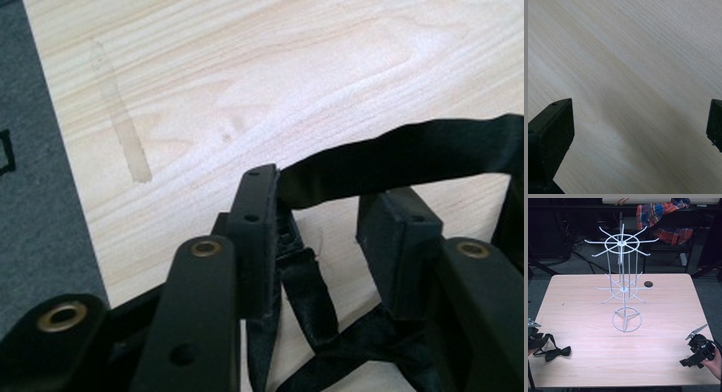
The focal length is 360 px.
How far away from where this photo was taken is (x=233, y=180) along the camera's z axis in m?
0.167

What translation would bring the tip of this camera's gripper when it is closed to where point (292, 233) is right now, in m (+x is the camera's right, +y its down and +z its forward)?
(-0.009, 0.012, 0.023)

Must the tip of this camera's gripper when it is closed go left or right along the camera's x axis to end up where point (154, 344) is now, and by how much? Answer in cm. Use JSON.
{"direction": "left", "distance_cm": 3.6}

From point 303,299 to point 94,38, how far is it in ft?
0.587

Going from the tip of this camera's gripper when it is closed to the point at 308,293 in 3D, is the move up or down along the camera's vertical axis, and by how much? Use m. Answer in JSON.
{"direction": "down", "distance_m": 0.034}

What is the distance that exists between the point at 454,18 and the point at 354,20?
0.049 m

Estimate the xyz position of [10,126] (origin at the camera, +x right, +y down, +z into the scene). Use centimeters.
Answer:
(-69.8, -19.4, 105.5)

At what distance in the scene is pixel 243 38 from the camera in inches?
7.29

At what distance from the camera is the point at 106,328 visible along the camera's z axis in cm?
6.4

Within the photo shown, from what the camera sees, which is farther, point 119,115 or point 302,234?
point 119,115

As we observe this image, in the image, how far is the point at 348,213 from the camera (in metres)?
0.154

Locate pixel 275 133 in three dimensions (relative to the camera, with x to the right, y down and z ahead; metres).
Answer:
(0.007, -0.030, 0.169)

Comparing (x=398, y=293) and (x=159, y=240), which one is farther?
(x=159, y=240)

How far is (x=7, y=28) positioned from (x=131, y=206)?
1300 millimetres

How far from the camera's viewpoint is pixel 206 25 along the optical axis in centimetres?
19.1

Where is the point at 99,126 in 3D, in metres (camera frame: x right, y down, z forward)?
(-0.082, -0.035, 0.187)

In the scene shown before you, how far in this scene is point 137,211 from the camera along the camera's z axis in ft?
0.563

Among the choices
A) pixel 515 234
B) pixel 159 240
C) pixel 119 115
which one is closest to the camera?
pixel 515 234

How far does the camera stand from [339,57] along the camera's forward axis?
0.173m

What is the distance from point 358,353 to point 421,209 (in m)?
0.077

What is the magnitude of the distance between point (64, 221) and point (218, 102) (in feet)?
3.059

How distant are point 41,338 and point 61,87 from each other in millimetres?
176

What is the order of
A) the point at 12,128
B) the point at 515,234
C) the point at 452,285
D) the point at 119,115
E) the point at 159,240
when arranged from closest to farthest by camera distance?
the point at 452,285, the point at 515,234, the point at 159,240, the point at 119,115, the point at 12,128

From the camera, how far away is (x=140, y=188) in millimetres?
174

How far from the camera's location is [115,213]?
17.4 centimetres

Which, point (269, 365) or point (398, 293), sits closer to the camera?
point (398, 293)

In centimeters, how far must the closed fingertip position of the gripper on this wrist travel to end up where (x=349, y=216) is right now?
4.8
